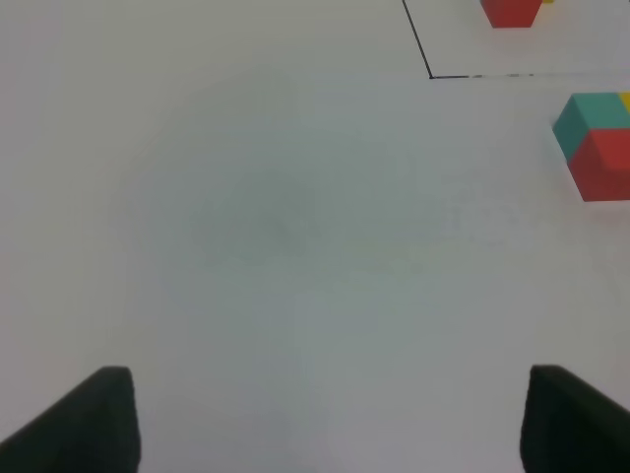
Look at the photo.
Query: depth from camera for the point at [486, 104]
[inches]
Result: 19.7 inches
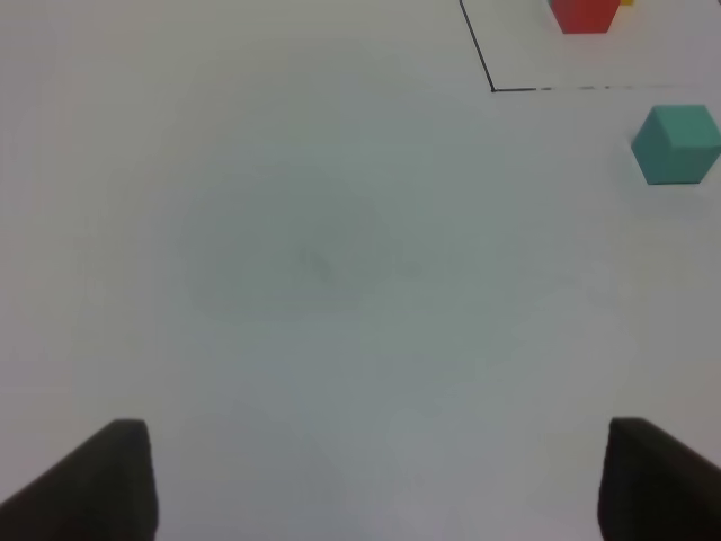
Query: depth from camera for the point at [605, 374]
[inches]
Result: 15.0 inches
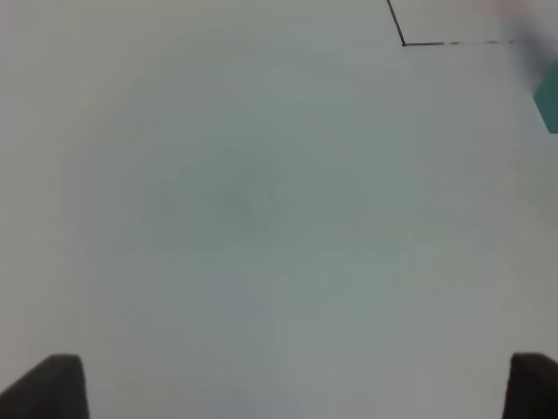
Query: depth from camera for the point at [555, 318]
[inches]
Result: 14.9 inches
